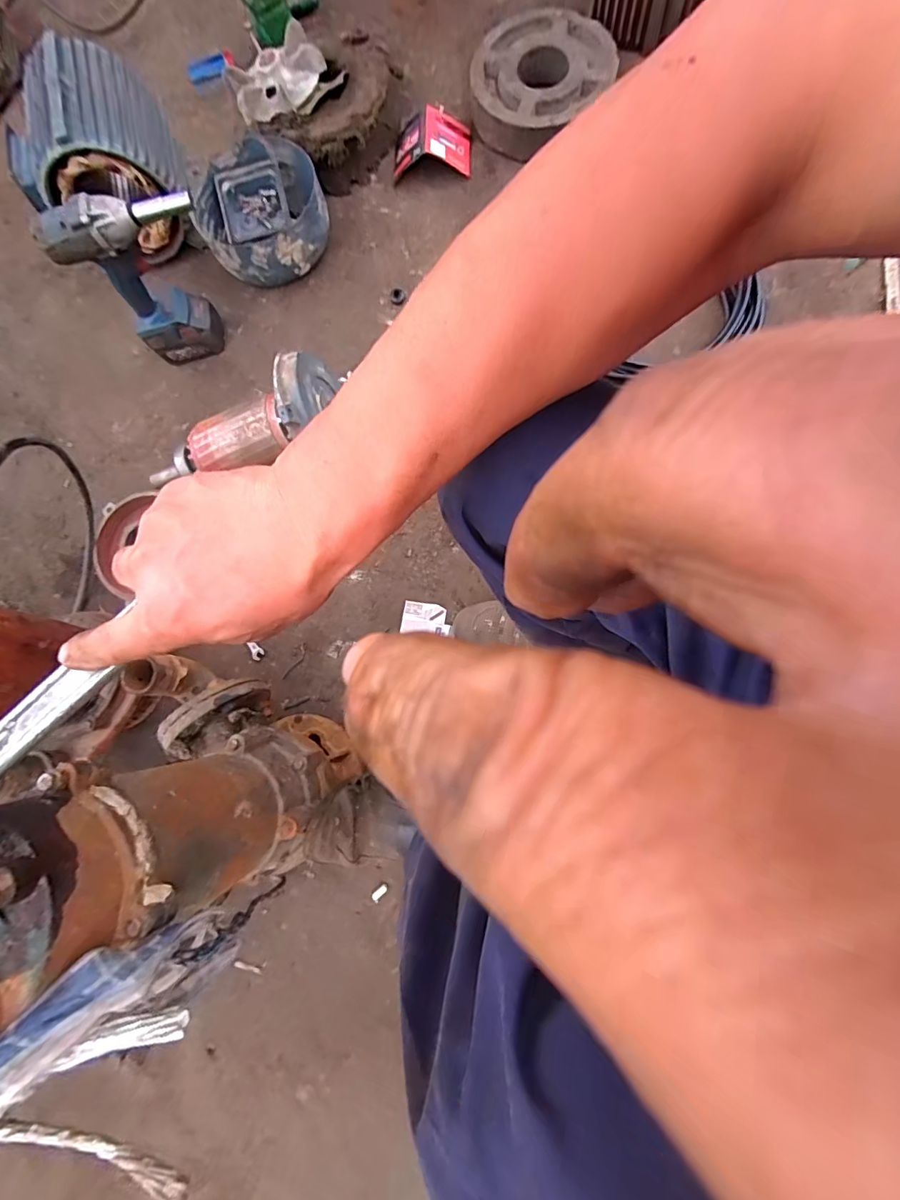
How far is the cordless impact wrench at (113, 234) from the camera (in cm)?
71.7
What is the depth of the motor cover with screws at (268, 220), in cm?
80.7
